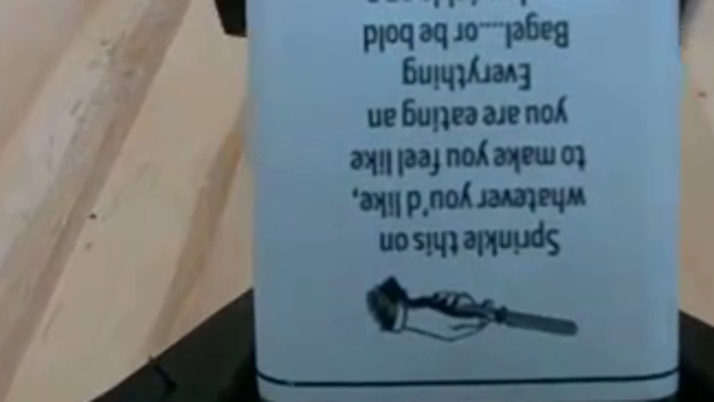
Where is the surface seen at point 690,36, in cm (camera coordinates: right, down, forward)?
(15.6, -7.7, 32.7)

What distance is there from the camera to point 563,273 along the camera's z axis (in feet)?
0.22

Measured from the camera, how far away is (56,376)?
0.703ft

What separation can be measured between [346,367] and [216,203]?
0.20 m

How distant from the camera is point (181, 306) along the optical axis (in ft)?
0.76

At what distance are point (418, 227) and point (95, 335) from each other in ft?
0.60

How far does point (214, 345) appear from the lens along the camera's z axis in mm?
80

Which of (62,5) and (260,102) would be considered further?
(62,5)

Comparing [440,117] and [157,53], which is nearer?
[440,117]

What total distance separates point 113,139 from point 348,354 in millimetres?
240

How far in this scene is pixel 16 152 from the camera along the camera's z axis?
0.915ft

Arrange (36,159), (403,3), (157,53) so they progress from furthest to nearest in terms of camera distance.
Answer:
(157,53) > (36,159) > (403,3)

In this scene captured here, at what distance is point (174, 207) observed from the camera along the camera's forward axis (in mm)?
259

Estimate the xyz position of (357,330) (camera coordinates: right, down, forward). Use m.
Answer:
(0.000, 0.012, 0.067)

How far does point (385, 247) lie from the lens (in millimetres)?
67

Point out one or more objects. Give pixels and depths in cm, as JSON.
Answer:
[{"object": "label", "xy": [469, 266], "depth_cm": 6.6}]

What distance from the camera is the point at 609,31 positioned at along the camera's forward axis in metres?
0.07
